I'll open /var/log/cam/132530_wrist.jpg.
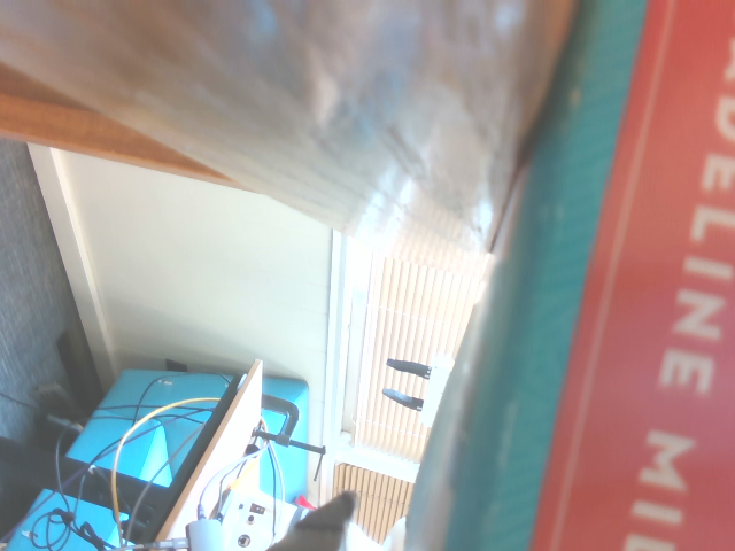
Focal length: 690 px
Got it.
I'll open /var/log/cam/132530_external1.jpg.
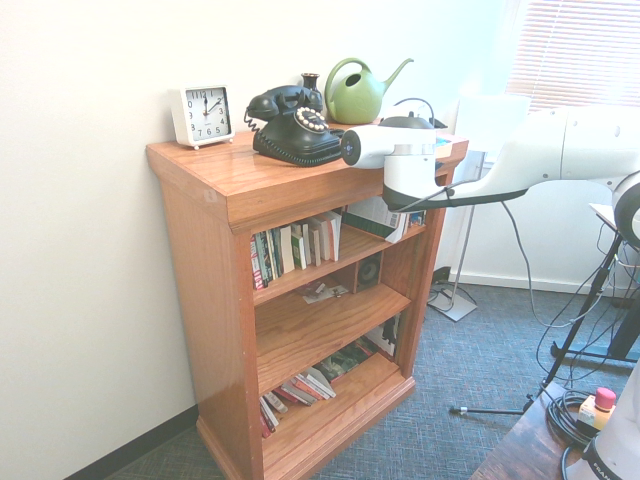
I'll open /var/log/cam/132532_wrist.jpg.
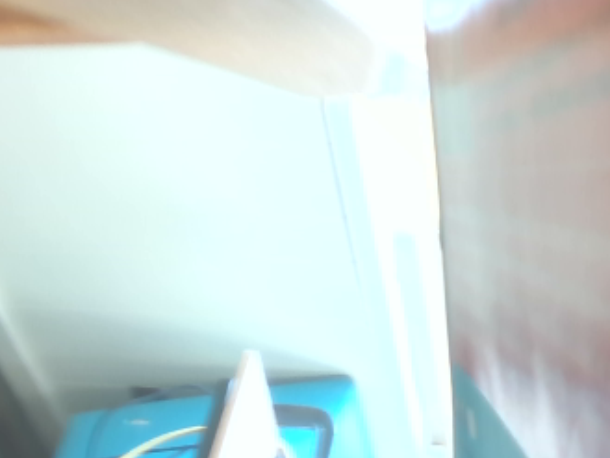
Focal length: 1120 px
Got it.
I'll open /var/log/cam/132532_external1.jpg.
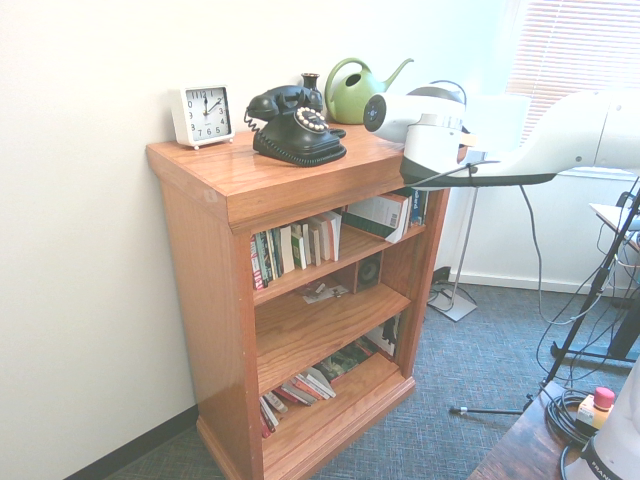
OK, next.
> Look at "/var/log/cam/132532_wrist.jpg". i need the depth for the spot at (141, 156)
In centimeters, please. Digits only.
219
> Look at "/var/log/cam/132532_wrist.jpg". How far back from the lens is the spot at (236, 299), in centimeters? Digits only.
245
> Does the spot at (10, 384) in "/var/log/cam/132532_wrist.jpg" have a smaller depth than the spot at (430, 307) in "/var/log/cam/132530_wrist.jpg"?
nope
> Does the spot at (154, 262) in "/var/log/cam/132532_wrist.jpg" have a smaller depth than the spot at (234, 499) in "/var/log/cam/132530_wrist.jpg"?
nope
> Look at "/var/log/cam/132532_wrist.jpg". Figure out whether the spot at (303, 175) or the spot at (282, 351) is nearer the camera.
spot at (303, 175)
